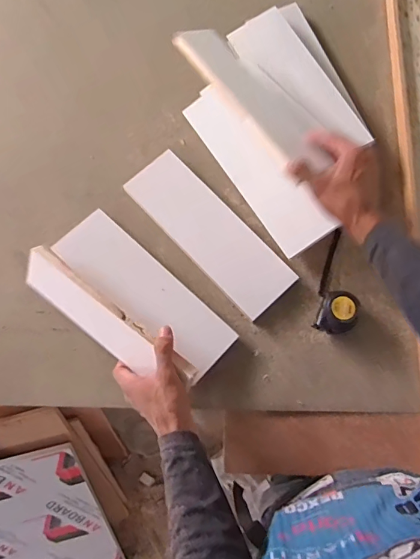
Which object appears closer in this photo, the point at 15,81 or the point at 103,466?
the point at 15,81

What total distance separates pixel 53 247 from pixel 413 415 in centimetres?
59.4

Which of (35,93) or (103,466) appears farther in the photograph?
(103,466)

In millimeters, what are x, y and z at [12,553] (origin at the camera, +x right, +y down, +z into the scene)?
(-516, 718, 1138)

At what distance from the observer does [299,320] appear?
2.198ft

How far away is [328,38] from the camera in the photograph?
2.639ft

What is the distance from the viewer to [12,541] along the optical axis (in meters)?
1.123

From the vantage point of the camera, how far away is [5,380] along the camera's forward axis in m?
0.653

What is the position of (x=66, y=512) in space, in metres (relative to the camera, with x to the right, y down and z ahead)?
(-0.366, 0.595, 1.109)

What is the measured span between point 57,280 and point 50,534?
85.8 centimetres

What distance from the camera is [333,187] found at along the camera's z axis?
51.0 cm

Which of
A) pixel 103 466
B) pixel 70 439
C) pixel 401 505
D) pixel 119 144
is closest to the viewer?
pixel 401 505

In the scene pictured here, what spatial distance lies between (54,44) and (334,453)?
2.757 feet

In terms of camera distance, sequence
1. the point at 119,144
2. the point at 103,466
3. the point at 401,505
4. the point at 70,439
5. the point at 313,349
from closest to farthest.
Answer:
1. the point at 401,505
2. the point at 313,349
3. the point at 119,144
4. the point at 70,439
5. the point at 103,466

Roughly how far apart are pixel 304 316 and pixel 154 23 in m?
0.621

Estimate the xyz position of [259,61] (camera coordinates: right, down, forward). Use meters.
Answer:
(0.084, -0.367, 0.737)

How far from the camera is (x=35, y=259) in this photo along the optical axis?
0.624 m

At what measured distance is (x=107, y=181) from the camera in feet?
2.393

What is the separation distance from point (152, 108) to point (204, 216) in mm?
228

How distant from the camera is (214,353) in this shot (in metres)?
0.645

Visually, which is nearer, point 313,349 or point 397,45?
point 313,349

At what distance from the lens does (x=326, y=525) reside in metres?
0.442

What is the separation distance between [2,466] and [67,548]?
0.336 meters
